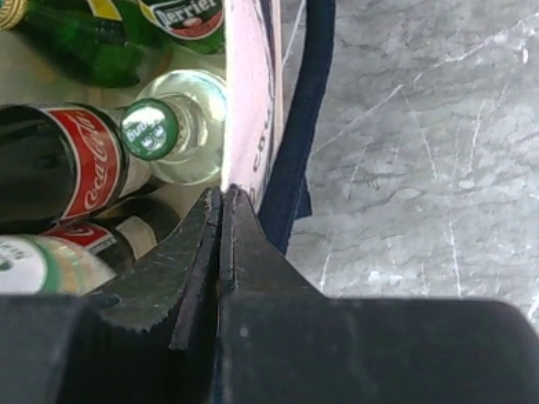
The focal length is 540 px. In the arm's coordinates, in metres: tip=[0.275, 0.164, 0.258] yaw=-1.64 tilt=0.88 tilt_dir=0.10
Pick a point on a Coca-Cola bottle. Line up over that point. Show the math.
Coca-Cola bottle: at (4, 168)
Where the gripper would land: (308, 155)
Error right in the picture ≈ -0.102 m
Error up in the picture ≈ 0.004 m
Picture right, in the arm's axes = (cos(yaw), sin(yaw)) = (cos(-1.64), sin(-1.64)) = (-0.069, -0.998)
Picture up, in the arm's axes = (-sin(yaw), cos(yaw)) = (0.998, -0.069)
Move = error right × picture right + error up × picture up = -0.102 × (-0.069, -0.998) + 0.004 × (0.998, -0.069) = (0.011, 0.102) m
Target = tip + move = (0.275, 0.164) + (0.011, 0.102) = (0.286, 0.266) m
Length of the move = √(0.011² + 0.102²) = 0.103 m
Lined up before moving (within 0.02 m)? 0.103 ≥ 0.02, so no
